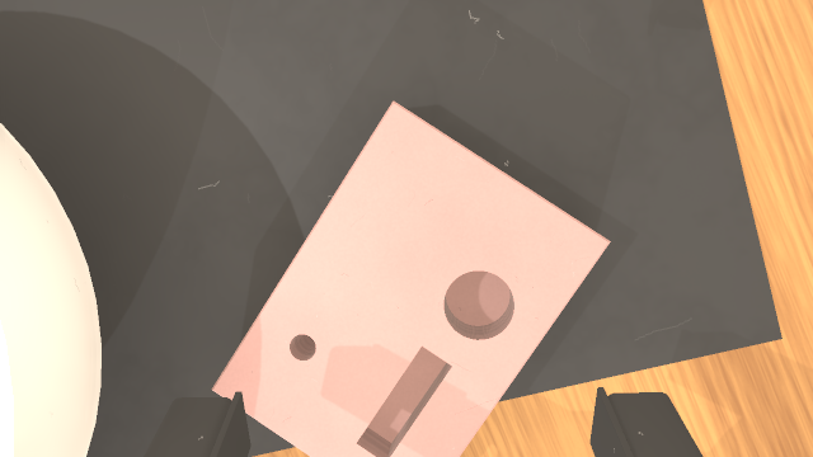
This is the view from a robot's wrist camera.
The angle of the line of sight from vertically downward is 7 degrees.
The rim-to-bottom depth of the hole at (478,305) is 0.6 inches.
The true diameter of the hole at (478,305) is 0.7 inches.
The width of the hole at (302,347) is 0.3 inches.
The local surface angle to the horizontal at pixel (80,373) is 77 degrees.
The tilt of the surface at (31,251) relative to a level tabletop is 84 degrees.
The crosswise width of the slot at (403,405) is 0.4 inches.
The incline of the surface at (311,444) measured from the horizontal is 0 degrees.
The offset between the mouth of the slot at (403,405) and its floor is 0.5 inches.
